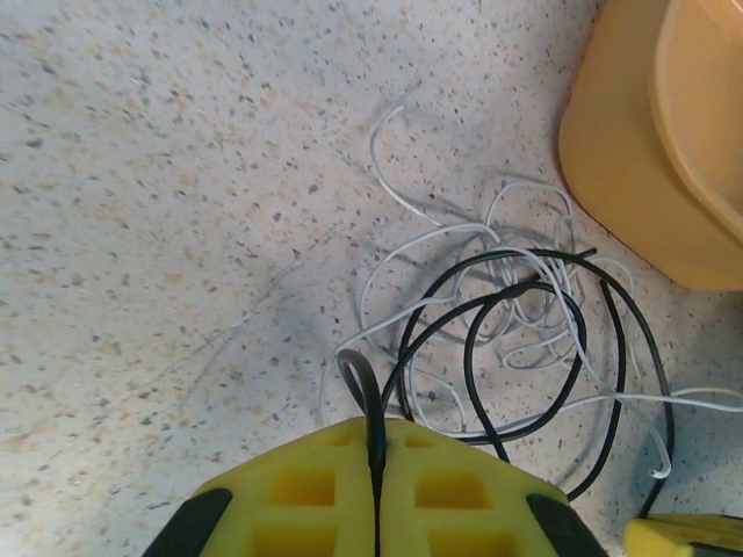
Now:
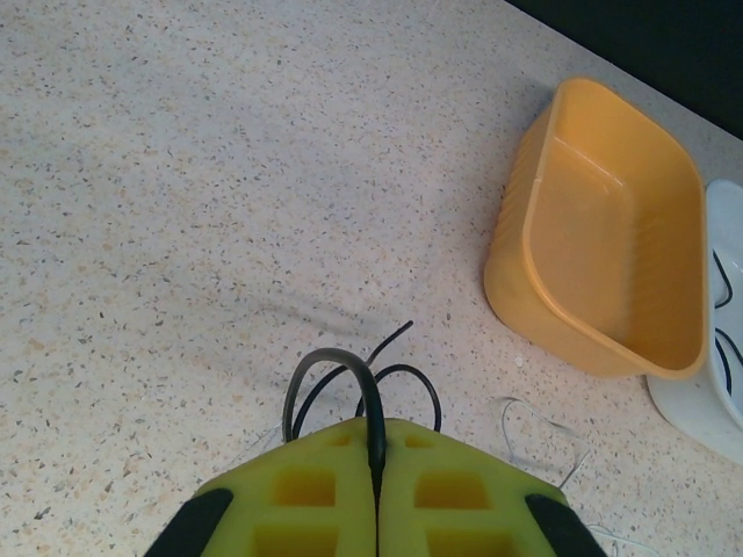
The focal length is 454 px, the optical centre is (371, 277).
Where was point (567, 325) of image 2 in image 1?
[695, 207]
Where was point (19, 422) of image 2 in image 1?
out of view
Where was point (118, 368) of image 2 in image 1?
out of view
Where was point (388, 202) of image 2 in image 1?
[430, 0]
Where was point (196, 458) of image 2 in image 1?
[102, 366]
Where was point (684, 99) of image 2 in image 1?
out of view
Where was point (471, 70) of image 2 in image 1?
out of view
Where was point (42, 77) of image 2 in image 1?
out of view
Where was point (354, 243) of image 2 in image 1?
[375, 55]
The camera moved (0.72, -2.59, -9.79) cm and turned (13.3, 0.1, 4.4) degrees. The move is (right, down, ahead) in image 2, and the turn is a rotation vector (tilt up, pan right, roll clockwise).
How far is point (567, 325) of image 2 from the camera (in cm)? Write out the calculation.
Same point in image 1: (695, 207)
Lens distortion: small
Without the rotation = (695, 207) rotated by (-13.3, -0.1, -4.4) degrees = (687, 289)
Parallax in x = 687 - 567 = 120 px
Pixels from centre = 687 - 371 = 316 px
Depth = (focal length * move right - pixels from centre * move ahead) / parallax = (454 * 0.72 - 316 * (-9.79)) / 120 = (326.88 - (-3093.64)) / 120 = 3420.52 / 120 = 28.5 cm
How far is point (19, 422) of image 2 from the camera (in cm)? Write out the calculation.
Same point in image 1: out of view, so can't triangulate
Depth by eye ≈ 20.7 cm
